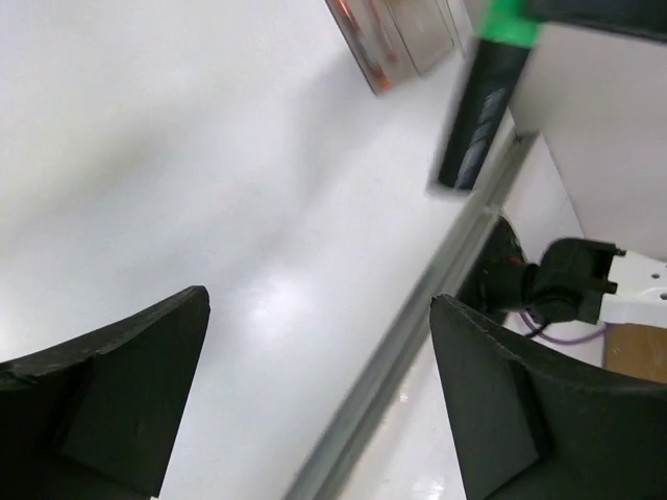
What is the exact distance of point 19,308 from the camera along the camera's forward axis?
23.5 cm

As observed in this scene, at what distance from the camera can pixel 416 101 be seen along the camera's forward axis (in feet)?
1.545

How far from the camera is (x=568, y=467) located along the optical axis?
0.065 m

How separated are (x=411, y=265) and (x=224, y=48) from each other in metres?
0.280

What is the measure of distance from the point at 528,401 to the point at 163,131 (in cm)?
29.1

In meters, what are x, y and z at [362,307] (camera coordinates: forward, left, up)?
(0.406, -0.028, -0.054)

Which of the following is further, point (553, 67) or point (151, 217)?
point (553, 67)

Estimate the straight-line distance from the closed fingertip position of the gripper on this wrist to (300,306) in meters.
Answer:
0.213

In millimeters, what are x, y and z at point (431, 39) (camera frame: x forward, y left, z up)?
(439, -106, 232)

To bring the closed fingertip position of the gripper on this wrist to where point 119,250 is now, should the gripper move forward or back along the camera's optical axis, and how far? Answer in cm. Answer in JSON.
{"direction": "forward", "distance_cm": 12.0}

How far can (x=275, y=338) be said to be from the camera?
342 millimetres

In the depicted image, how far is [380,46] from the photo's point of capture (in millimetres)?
433

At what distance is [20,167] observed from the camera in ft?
0.781

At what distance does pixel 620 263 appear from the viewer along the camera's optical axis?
0.407 metres

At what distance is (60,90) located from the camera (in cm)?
25.2

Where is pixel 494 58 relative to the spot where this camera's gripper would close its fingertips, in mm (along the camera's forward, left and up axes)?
(23, -74, 99)

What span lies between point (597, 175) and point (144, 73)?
0.669 m

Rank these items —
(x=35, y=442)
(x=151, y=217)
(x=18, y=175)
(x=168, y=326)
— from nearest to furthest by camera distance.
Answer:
(x=35, y=442) < (x=168, y=326) < (x=18, y=175) < (x=151, y=217)

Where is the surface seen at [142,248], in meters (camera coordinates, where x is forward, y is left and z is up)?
(0.279, 0.131, 0.004)

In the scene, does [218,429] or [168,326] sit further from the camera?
[218,429]

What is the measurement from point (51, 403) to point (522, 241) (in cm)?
62.5

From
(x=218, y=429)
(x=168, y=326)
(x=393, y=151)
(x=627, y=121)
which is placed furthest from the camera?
(x=627, y=121)

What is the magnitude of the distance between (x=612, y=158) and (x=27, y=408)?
75.3 centimetres

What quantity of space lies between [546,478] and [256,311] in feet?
0.917

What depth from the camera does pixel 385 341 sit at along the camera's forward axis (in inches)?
16.74

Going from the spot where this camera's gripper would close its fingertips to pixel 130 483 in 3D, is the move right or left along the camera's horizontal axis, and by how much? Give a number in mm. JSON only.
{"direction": "left", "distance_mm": 42}

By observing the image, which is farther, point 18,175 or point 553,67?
point 553,67
